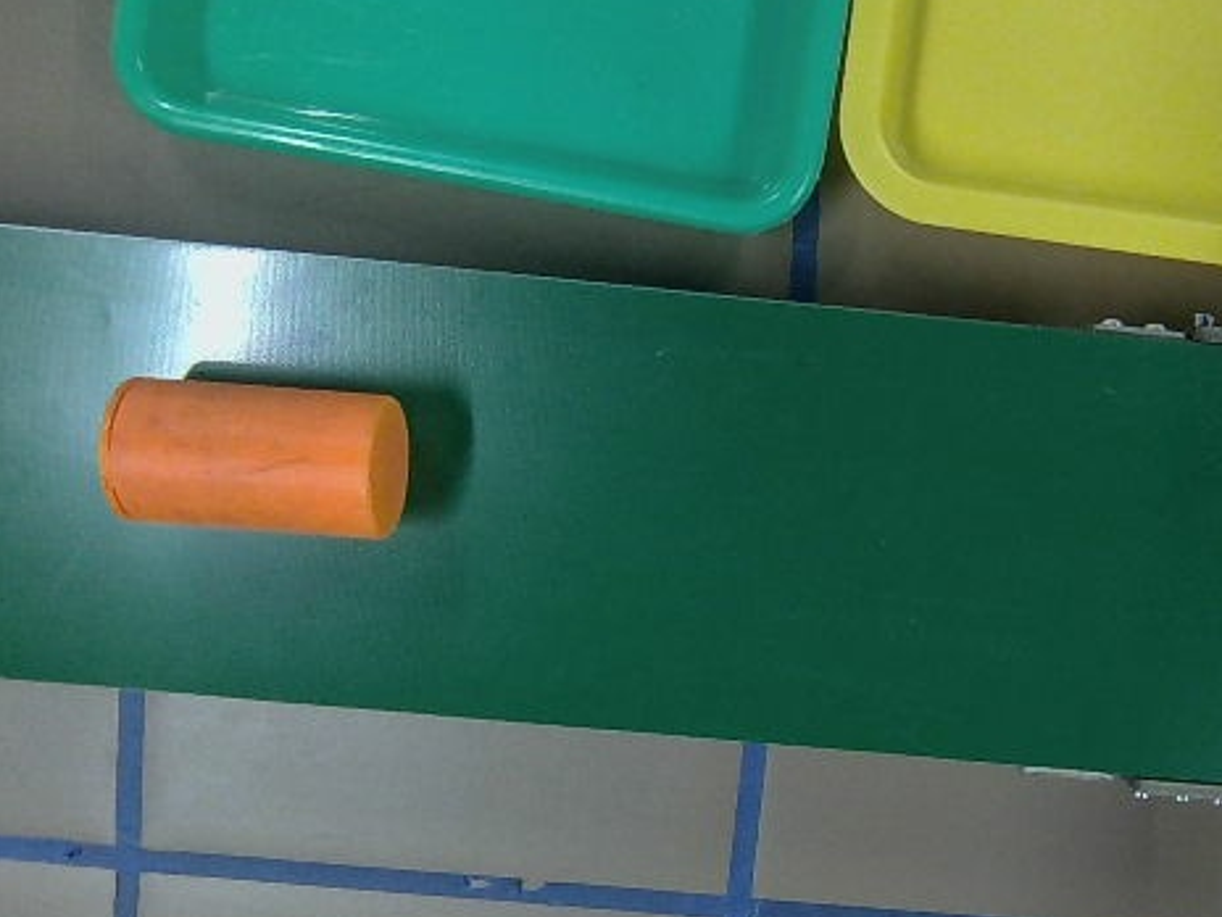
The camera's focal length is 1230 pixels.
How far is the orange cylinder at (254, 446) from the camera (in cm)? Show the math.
Real size ≈ 4.5 cm
Opposite edges: (249, 527), (259, 385)
Size in the image = √((259 − 249)² + (527 − 385)²) = 142 px
Distance = focal length × real size ÷ size in the image = 1230 × 4.5 ÷ 142 = 39.0 cm
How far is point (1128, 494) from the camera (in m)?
0.415
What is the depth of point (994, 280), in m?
0.471
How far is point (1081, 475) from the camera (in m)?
0.414
